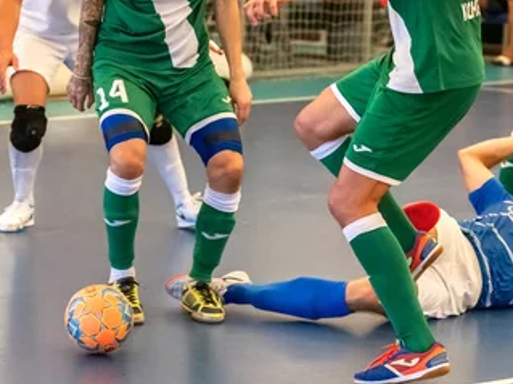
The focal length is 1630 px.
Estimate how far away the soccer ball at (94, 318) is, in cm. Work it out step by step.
Opposite edges: (98, 283), (98, 353)
Physical size ~ 23.8 cm
Apparent size = 353 - 283 = 70 px
Depth = focal length * physical size / apparent size = 1630 * 23.8 / 70 = 554.2 cm
